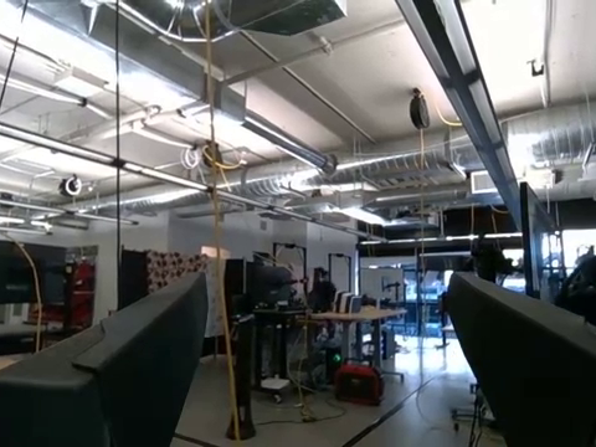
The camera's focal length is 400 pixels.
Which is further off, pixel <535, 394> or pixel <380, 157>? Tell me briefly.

That would be pixel <380, 157>.

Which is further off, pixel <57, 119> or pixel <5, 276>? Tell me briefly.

That would be pixel <57, 119>.

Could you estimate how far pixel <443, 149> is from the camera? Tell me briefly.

I'd say 3.77 m.

